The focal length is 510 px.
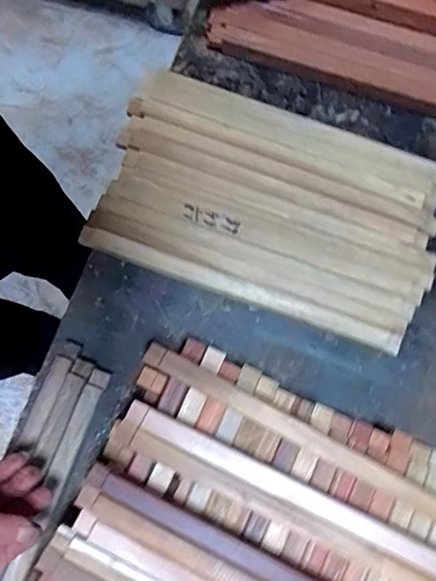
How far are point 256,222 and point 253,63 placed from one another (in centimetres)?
20.5

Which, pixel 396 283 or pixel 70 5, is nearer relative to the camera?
pixel 396 283

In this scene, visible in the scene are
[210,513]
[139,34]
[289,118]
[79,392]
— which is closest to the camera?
[210,513]

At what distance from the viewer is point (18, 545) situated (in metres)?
0.412

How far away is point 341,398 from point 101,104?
1.138m

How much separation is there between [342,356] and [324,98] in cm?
30.5

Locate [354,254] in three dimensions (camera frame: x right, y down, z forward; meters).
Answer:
(0.147, -0.038, 0.548)

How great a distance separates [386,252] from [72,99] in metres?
1.130

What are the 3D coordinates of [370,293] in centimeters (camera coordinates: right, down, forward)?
(16.2, 0.4, 53.9)

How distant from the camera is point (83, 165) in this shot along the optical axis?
4.516ft

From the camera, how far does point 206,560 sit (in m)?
0.421

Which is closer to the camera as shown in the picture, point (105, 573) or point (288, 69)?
point (105, 573)

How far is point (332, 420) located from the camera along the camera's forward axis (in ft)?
1.609

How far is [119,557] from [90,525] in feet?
0.125

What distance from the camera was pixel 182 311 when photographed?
0.559 meters

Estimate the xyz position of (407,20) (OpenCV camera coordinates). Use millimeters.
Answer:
(214, -304, 593)

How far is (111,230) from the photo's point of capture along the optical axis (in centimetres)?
54.9

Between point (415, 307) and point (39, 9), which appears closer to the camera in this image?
point (415, 307)

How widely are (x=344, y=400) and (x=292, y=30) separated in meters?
0.429

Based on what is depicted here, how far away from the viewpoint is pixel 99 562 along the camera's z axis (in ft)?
1.380

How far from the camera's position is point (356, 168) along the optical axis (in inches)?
22.23

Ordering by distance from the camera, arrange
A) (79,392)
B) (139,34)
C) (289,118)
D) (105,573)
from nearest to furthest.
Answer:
(105,573), (79,392), (289,118), (139,34)

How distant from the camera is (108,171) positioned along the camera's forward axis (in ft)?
4.511
